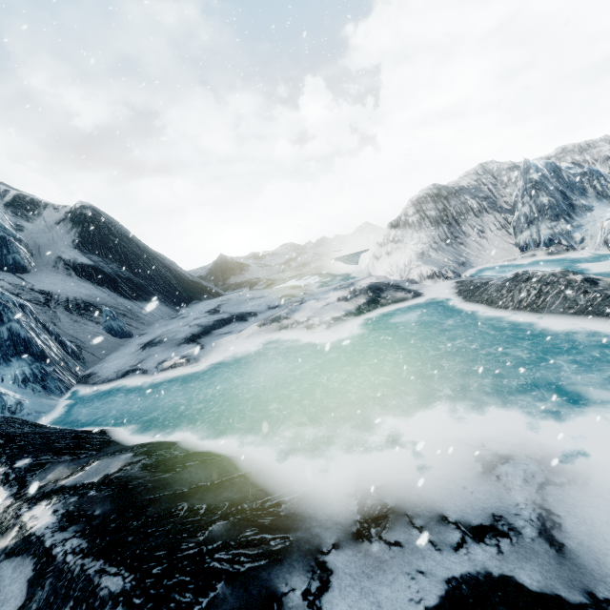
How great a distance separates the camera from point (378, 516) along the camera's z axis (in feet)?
13.4

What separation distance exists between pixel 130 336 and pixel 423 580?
18972 millimetres

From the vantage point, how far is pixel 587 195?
58.9 feet

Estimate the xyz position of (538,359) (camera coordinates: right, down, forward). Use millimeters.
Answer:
(5590, 1315, 7316)

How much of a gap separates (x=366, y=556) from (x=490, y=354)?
20.9ft

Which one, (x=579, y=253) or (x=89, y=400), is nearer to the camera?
(x=89, y=400)

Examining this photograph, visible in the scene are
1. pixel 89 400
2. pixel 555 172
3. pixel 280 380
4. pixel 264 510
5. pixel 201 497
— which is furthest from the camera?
pixel 555 172

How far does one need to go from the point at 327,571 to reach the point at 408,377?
17.1 ft

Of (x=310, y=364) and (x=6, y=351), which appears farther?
(x=6, y=351)

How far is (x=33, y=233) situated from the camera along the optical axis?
23.5 m

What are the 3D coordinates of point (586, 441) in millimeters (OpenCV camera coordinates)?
(4386, 2130, 4750)

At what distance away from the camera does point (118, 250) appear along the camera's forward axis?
2450 centimetres

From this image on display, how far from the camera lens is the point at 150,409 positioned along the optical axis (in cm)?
975

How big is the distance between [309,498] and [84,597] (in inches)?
111

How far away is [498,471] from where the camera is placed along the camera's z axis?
172 inches

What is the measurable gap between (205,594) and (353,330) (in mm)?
9339

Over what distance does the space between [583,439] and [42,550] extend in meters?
7.79

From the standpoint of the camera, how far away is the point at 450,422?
580cm

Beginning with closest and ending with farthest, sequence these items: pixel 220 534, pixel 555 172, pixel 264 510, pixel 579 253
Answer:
pixel 220 534, pixel 264 510, pixel 579 253, pixel 555 172

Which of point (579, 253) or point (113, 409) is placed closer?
point (113, 409)

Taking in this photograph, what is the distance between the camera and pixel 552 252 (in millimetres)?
15516

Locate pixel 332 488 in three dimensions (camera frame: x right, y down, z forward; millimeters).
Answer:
(436, 2944, 4895)

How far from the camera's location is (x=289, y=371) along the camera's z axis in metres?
10.1
